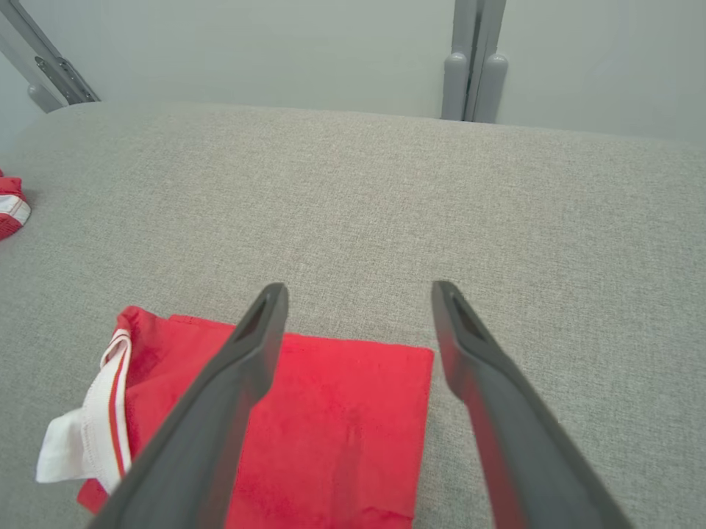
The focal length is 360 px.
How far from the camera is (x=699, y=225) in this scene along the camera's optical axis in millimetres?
284

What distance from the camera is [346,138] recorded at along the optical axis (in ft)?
1.27

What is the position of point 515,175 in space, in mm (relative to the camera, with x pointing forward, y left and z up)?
(332, -148, 81)

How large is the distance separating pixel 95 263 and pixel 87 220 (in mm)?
64

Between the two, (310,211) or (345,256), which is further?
(310,211)

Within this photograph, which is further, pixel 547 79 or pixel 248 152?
pixel 547 79

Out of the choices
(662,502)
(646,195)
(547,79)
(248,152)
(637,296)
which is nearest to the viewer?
(662,502)

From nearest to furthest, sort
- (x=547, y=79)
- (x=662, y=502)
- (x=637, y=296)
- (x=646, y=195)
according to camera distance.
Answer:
(x=662, y=502) → (x=637, y=296) → (x=646, y=195) → (x=547, y=79)

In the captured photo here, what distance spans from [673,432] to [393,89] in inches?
28.18

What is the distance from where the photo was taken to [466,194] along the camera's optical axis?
32.4cm

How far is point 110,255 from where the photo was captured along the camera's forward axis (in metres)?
0.34

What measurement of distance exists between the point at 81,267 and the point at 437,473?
35.6cm

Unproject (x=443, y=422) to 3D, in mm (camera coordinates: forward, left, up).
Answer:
(234, -58, -102)

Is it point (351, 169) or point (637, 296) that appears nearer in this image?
point (637, 296)

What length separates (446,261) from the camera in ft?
0.95

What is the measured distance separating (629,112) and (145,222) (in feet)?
2.60

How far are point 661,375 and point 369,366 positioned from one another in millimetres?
188

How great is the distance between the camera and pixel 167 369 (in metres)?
0.24

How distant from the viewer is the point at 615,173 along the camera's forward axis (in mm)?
322

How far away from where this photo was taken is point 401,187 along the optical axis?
33.7 centimetres

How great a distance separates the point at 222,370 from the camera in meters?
0.07

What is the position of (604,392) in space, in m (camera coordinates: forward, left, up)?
(0.230, -0.160, -0.082)

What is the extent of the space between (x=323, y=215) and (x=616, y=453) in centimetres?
26.7
